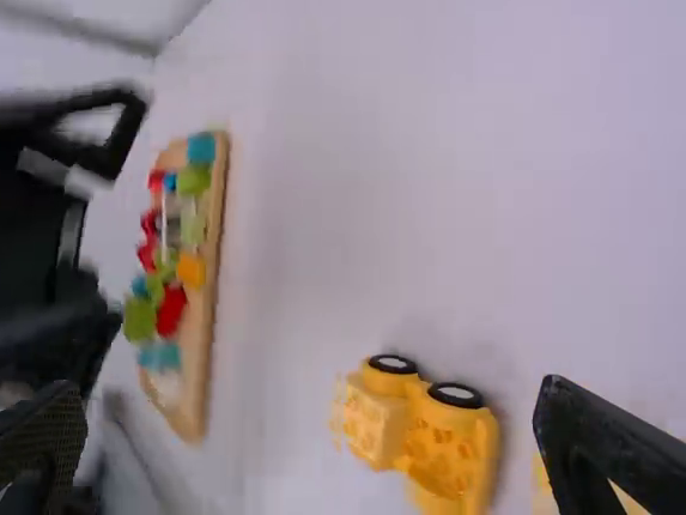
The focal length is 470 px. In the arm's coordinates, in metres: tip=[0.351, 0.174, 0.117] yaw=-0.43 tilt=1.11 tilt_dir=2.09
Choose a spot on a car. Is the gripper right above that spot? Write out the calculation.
Car: at (417, 430)
Where the gripper would land: (667, 342)
Error right in the image ≈ -0.107 m
Error up in the image ≈ -0.055 m
Image right, in the arm's axes = (cos(yaw), sin(yaw)) = (cos(-0.43), sin(-0.43)) = (0.909, -0.417)
Image up, in the arm's axes = (-sin(yaw), cos(yaw)) = (0.417, 0.909)
Move = error right · image right + error up · image up = -0.107 · (0.909, -0.417) + (-0.055) · (0.417, 0.909) = (-0.120, -0.005) m
Target = tip + move = (0.351, 0.174) + (-0.120, -0.005) = (0.231, 0.169) m
Distance to move = √((-0.120)² + (-0.005)²) = 0.120 m
Lined up (within 0.02 m)? 0.120 ≥ 0.02, so no
